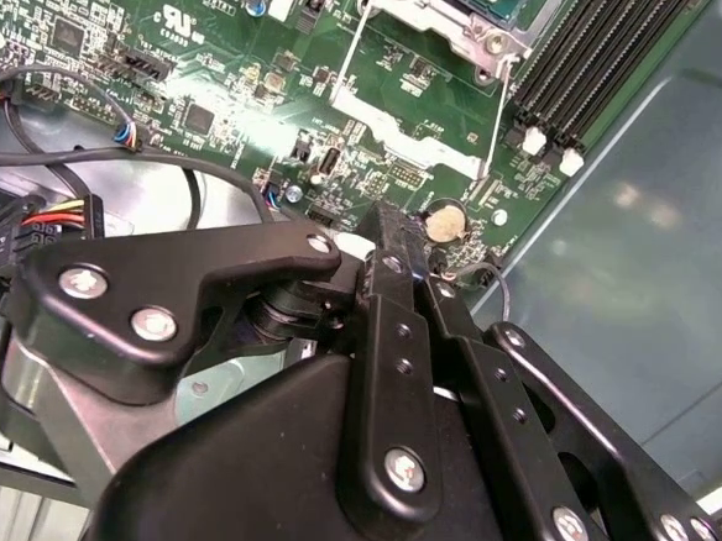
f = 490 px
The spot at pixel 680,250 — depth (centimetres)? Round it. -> Close to 16 cm.
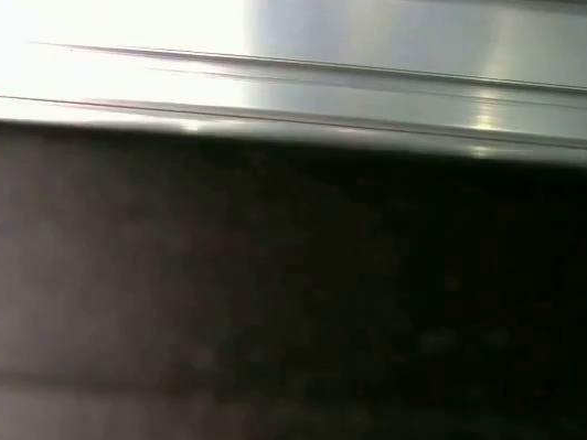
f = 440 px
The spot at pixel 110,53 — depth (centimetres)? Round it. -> Close to 19 cm.
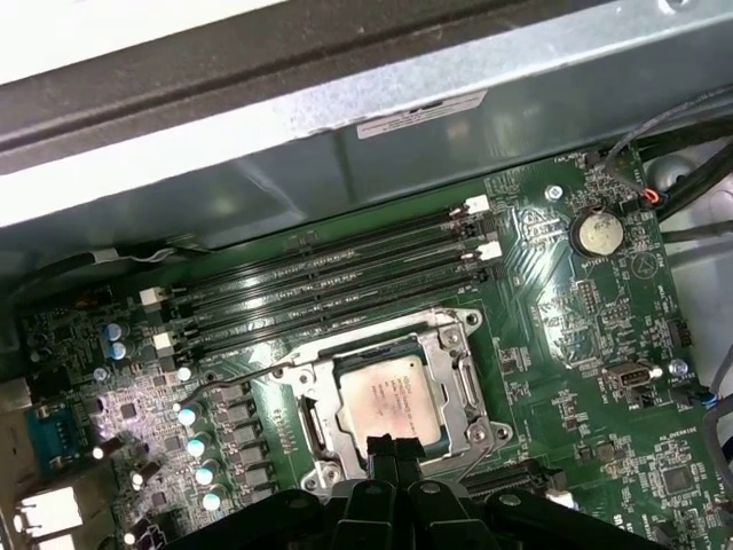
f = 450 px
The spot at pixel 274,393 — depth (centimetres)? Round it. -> Close to 21 cm.
